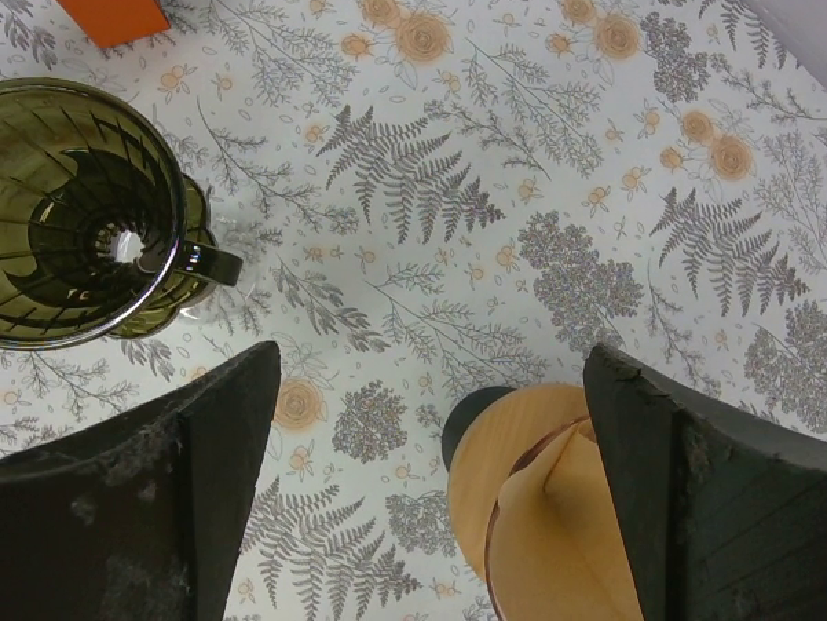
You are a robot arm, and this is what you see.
How far are the pincers' tips from the dripper located at (83, 229)? Reply in plain English.
Straight-line range from the fingertips to the dripper located at (83, 229): 21.8 cm.
